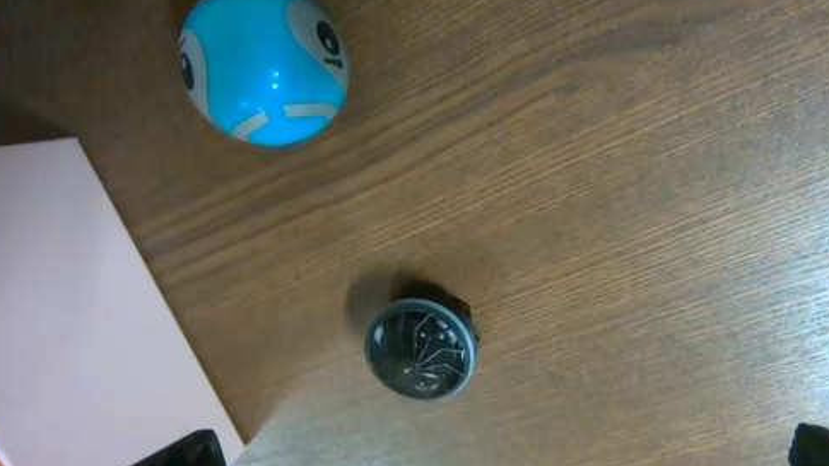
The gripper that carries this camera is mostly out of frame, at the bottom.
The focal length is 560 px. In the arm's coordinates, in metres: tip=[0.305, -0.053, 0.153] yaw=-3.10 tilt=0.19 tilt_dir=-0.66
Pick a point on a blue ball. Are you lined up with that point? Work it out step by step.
Blue ball: at (264, 60)
Spot straight below the gripper: (549, 227)
Offset right in the image: about -0.096 m
Offset up in the image: about 0.069 m
Image right, in the arm's axes = (cos(yaw), sin(yaw)) = (cos(-3.10), sin(-3.10)) = (-0.999, -0.042)
Image up, in the arm's axes = (-sin(yaw), cos(yaw)) = (0.042, -0.999)
Move = offset right * image right + offset up * image up = -0.096 * (-0.999, -0.042) + 0.069 * (0.042, -0.999) = (0.099, -0.065) m
Goal = tip + move = (0.305, -0.053) + (0.099, -0.065) = (0.404, -0.118) m
Distance to move = sqrt(0.099^2 + (-0.065)^2) = 0.118 m
Lined up (within 0.02 m)? 0.118 >= 0.02, so no
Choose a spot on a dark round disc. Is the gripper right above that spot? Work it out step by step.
Dark round disc: at (419, 338)
Spot straight below the gripper: (549, 227)
Offset right in the image: about -0.055 m
Offset up in the image: about -0.049 m
Image right, in the arm's axes = (cos(yaw), sin(yaw)) = (cos(-3.10), sin(-3.10)) = (-0.999, -0.042)
Image up, in the arm's axes = (-sin(yaw), cos(yaw)) = (0.042, -0.999)
Move = offset right * image right + offset up * image up = -0.055 * (-0.999, -0.042) + (-0.049) * (0.042, -0.999) = (0.053, 0.051) m
Goal = tip + move = (0.305, -0.053) + (0.053, 0.051) = (0.358, -0.002) m
Distance to move = sqrt(0.053^2 + 0.051^2) = 0.074 m
Lined up (within 0.02 m)? 0.074 >= 0.02, so no
